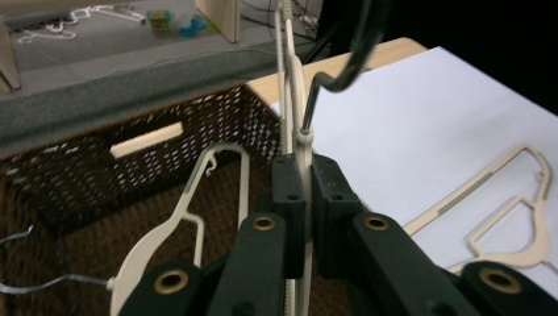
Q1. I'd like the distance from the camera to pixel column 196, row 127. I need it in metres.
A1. 0.351 m.

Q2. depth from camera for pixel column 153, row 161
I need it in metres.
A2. Estimated at 0.347 m.

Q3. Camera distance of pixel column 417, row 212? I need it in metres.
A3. Depth: 0.403 m.

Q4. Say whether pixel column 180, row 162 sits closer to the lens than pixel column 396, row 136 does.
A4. Yep

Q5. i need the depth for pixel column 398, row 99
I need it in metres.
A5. It's 0.573 m away.

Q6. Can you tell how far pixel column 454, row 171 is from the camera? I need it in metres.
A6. I'd say 0.463 m.

